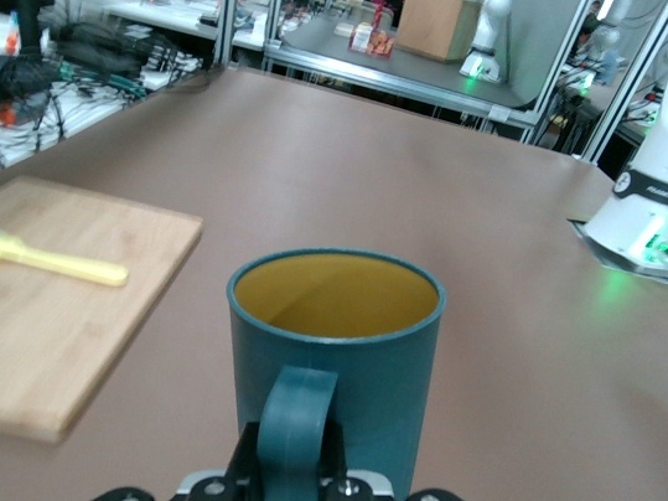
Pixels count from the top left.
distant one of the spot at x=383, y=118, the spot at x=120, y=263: spot at x=383, y=118
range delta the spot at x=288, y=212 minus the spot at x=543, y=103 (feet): -4
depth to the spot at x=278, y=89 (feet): 4
